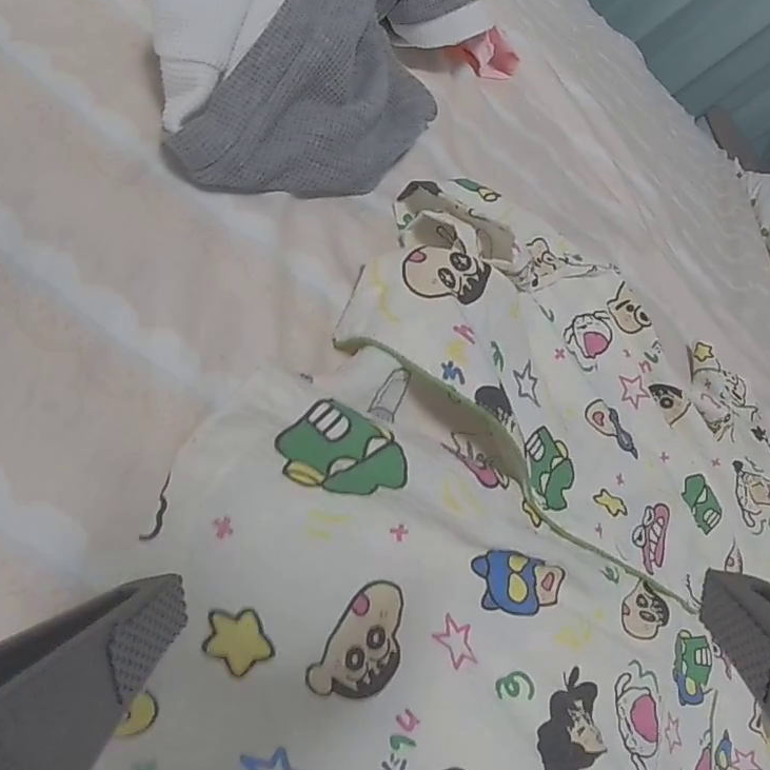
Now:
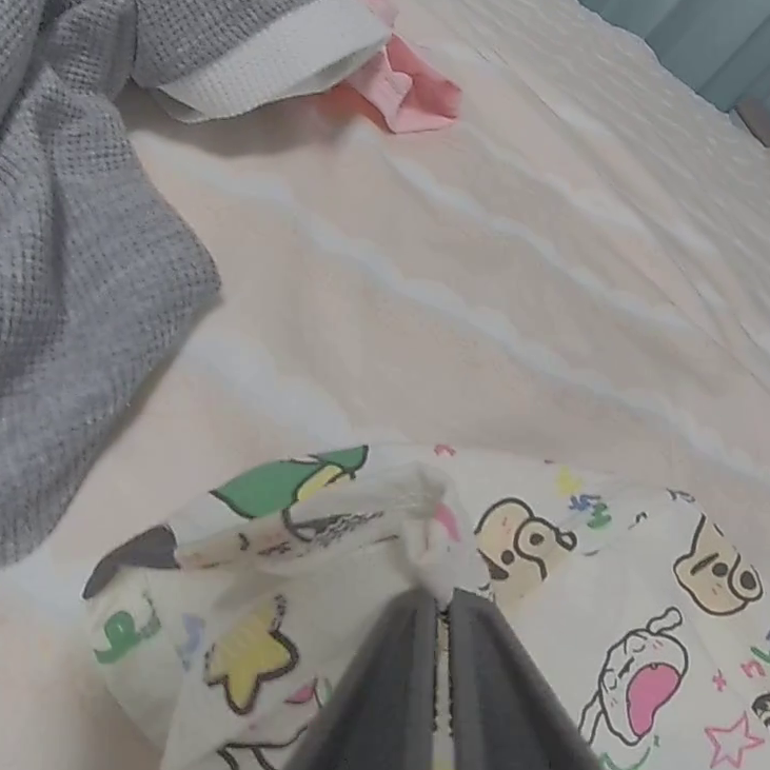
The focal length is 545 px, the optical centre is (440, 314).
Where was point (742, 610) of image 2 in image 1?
[640, 334]
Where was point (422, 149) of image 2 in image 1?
[495, 88]
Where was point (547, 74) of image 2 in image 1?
[562, 58]
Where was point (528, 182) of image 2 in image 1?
[547, 120]
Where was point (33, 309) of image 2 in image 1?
[387, 101]
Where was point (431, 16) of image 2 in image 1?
[496, 6]
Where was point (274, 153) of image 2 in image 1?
[430, 70]
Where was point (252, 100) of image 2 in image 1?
[438, 43]
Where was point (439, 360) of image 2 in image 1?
[507, 182]
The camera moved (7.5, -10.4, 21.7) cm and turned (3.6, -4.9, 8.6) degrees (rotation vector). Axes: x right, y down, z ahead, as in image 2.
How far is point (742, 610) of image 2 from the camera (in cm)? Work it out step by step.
Match in image 1: (640, 334)
Lens distortion: too large to triangulate
Estimated depth ≈ 18.7 cm
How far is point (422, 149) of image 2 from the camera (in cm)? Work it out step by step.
Match in image 1: (495, 88)
Lens distortion: too large to triangulate
Estimated depth ≈ 29.3 cm
